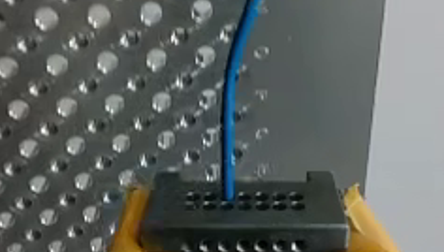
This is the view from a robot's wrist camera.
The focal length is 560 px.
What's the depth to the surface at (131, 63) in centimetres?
23.1 centimeters
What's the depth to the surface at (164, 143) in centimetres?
25.3 centimeters
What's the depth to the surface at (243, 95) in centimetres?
24.0 centimeters
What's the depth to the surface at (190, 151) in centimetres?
25.5 centimeters
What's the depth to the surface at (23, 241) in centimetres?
27.8 centimeters
